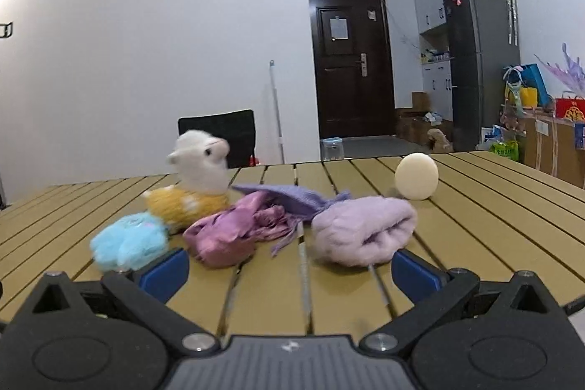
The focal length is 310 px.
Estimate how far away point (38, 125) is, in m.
1.797
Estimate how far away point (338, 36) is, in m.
3.801
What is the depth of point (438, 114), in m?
3.551
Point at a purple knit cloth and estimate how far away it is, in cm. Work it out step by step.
Pixel: (298, 201)
Edge pixels: (288, 213), (291, 185)
Apparent size = √((291 - 288)² + (213 - 185)²) = 28 px
Actual size ≈ 3.3 cm
Distance = focal length × actual size / apparent size = 310 × 3.3 / 28 = 36.5 cm
